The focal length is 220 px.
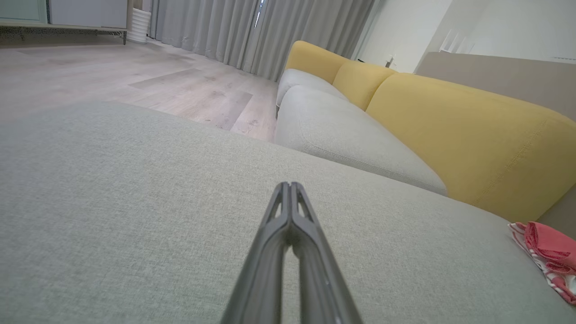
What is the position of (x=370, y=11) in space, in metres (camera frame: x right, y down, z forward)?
(1.193, -2.296, 3.088)

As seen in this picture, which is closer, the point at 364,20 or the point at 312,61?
the point at 312,61

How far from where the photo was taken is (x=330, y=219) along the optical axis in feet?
0.859

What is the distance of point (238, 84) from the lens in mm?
2478

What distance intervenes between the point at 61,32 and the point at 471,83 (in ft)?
10.714

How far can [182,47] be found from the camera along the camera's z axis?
326.7 cm

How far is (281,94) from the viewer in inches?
71.54

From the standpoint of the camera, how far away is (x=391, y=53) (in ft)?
7.001

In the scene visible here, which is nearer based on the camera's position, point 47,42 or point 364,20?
point 47,42

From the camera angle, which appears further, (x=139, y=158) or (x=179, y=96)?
(x=179, y=96)

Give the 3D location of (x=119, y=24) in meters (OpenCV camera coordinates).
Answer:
(-1.670, -1.458, 2.087)

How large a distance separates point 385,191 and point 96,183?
0.397 metres

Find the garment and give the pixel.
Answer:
(546, 256)

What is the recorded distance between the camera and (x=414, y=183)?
0.679 m

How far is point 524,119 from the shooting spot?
619mm

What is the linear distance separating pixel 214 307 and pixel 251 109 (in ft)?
5.987

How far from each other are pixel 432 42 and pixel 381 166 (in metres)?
1.567

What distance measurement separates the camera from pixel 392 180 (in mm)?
472
